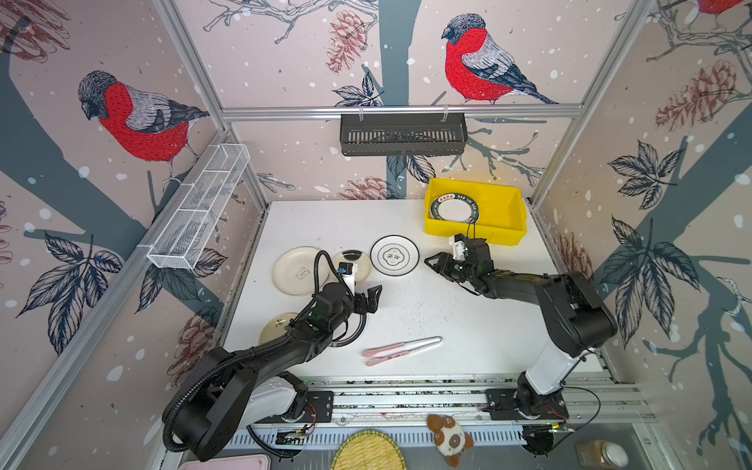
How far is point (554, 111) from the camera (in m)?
0.966
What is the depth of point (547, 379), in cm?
60.0
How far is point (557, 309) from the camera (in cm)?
49.4
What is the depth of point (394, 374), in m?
0.806
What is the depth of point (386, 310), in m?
0.929
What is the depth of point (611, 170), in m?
0.842
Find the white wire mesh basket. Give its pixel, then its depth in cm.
(226, 161), 94.7 cm
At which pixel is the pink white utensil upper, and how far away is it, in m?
(367, 352), 0.819 m
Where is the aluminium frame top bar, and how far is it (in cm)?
(551, 111), 96.5 cm
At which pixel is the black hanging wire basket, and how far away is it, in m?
(400, 137), 1.085 m
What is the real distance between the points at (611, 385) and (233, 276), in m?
1.262
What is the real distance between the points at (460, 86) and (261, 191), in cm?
89.9
